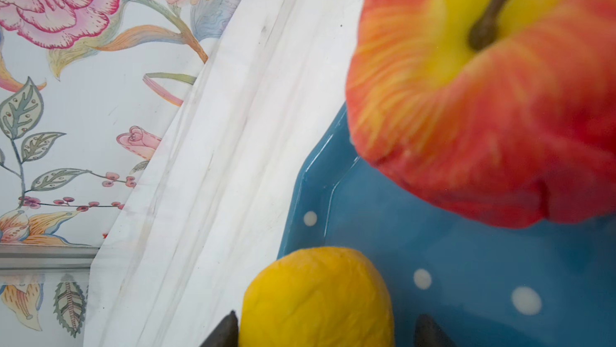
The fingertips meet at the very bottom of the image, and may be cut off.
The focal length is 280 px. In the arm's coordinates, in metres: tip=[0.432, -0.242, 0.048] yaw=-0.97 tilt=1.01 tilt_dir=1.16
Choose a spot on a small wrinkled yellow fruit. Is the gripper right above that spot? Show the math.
Small wrinkled yellow fruit: pixel (316, 320)
Spot straight below the gripper: (328, 331)
Offset right in the picture ≈ 0.013 m (measured in the arm's xy plane; from this camera angle, the point appears left of the landing spot)
Offset up in the picture ≈ 0.006 m
Picture right, in the arm's axes = (cos(yaw), sin(yaw)) = (cos(-0.97), sin(-0.97)) = (0.565, -0.825)
Picture up, in the arm's axes = (-sin(yaw), cos(yaw)) = (0.825, 0.565)
Move = offset right × picture right + offset up × picture up = 0.013 × (0.565, -0.825) + 0.006 × (0.825, 0.565) = (0.012, -0.007) m
New position = tip + move = (0.432, -0.242) + (0.012, -0.007) = (0.444, -0.249) m
Length of the move = √(0.012² + (-0.007)²) = 0.014 m
Lined up (within 0.02 m)? 0.014 < 0.02, so yes
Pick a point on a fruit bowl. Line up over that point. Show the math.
Fruit bowl: pixel (585, 313)
Spot straight below the gripper: (328, 331)
Offset right in the picture ≈ 0.068 m
Offset up in the picture ≈ 0.007 m
Picture right, in the arm's axes = (cos(yaw), sin(yaw)) = (cos(-0.97), sin(-0.97)) = (0.565, -0.825)
Picture up, in the arm's axes = (-sin(yaw), cos(yaw)) = (0.825, 0.565)
Move = offset right × picture right + offset up × picture up = 0.068 × (0.565, -0.825) + 0.007 × (0.825, 0.565) = (0.044, -0.052) m
New position = tip + move = (0.432, -0.242) + (0.044, -0.052) = (0.476, -0.294) m
Length of the move = √(0.044² + (-0.052)²) = 0.068 m
Lined up before moving (within 0.02 m)? 0.068 ≥ 0.02, so no
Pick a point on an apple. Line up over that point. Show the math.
Apple: pixel (540, 63)
Spot straight below the gripper: (328, 331)
Offset right in the picture ≈ 0.070 m
Offset up in the picture ≈ 0.044 m
Picture right, in the arm's axes = (cos(yaw), sin(yaw)) = (cos(-0.97), sin(-0.97)) = (0.565, -0.825)
Picture up, in the arm's axes = (-sin(yaw), cos(yaw)) = (0.825, 0.565)
Move = offset right × picture right + offset up × picture up = 0.070 × (0.565, -0.825) + 0.044 × (0.825, 0.565) = (0.076, -0.033) m
New position = tip + move = (0.432, -0.242) + (0.076, -0.033) = (0.508, -0.275) m
Length of the move = √(0.076² + (-0.033)²) = 0.083 m
Lined up before moving (within 0.02 m)? 0.083 ≥ 0.02, so no
